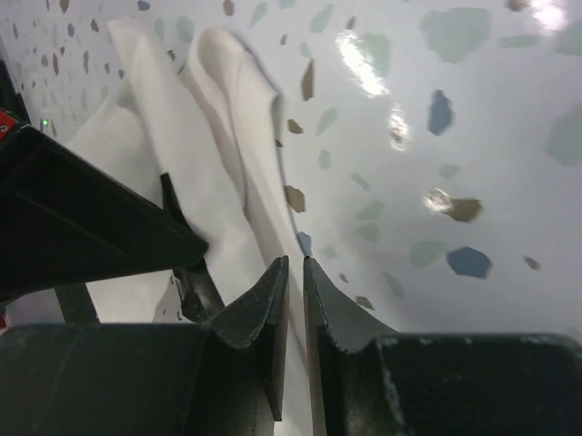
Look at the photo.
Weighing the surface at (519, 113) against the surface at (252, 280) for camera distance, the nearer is the surface at (519, 113).
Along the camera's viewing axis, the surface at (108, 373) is 31 mm out.
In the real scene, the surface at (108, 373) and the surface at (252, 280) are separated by 149 mm, point to point.
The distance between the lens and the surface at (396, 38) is 137 mm.
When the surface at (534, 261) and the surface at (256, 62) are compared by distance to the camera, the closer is the surface at (534, 261).
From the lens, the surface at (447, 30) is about 125 mm away.
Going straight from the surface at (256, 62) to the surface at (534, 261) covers 156 mm.
